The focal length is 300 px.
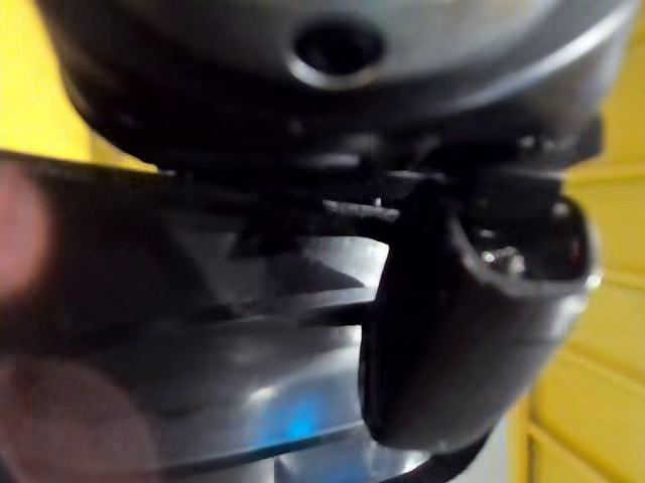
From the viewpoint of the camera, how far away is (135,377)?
0.418 feet

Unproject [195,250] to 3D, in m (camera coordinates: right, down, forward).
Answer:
(-0.058, -0.004, 0.124)

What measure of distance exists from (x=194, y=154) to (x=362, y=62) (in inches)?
1.27

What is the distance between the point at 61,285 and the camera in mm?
105

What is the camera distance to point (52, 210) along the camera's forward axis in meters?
0.09

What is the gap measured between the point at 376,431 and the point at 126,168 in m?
0.11

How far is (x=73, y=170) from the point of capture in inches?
3.40

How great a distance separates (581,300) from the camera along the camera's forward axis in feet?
0.15

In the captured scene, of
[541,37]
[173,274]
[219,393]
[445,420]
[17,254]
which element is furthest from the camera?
[219,393]

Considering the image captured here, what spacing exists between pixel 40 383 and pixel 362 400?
0.12 meters

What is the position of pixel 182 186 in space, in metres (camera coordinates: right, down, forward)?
(-0.057, -0.027, 0.114)

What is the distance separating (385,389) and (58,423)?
5.59 inches

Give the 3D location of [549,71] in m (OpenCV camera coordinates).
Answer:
(0.032, -0.028, 0.044)

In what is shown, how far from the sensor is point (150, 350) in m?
0.12

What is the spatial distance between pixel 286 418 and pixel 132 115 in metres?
0.15

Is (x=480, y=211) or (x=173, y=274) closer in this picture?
(x=480, y=211)

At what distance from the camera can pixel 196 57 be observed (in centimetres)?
4.3

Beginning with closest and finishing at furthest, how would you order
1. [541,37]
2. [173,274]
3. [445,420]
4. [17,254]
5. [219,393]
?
[541,37] < [445,420] < [17,254] < [173,274] < [219,393]

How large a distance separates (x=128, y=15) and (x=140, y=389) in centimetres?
14.2

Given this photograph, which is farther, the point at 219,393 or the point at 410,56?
the point at 219,393

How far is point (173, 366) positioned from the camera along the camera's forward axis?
0.13 metres

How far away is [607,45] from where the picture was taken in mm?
42

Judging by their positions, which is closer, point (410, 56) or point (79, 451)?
point (410, 56)
